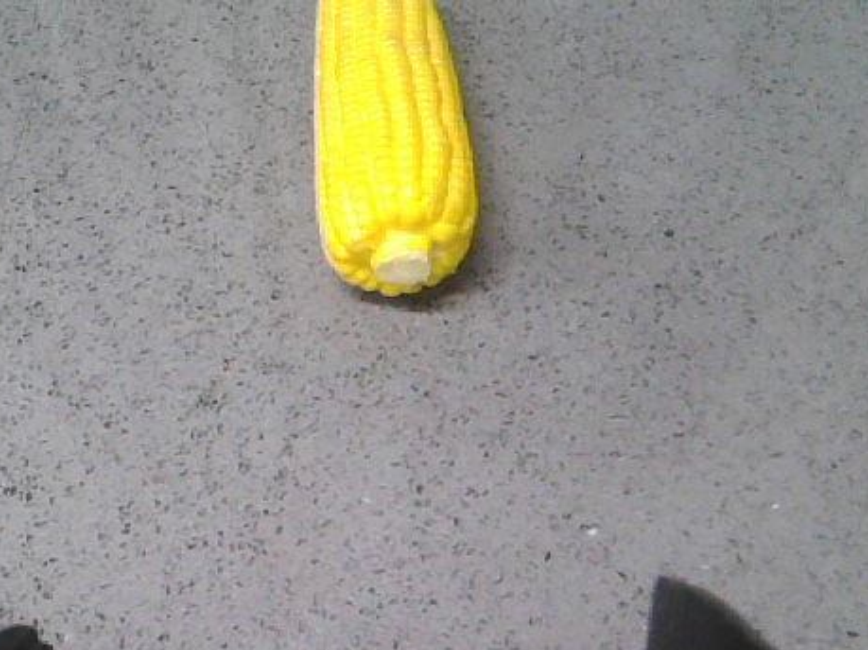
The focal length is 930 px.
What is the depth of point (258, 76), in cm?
37.2
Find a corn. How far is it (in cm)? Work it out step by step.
Location: (394, 138)
Edge pixels: (314, 149), (471, 149)
Apparent size = 471 - 314 = 157 px
Real size ≈ 5.2 cm
Depth = focal length × real size / apparent size = 930 × 5.2 / 157 = 30.8 cm
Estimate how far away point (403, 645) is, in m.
0.251
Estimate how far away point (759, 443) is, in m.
0.280
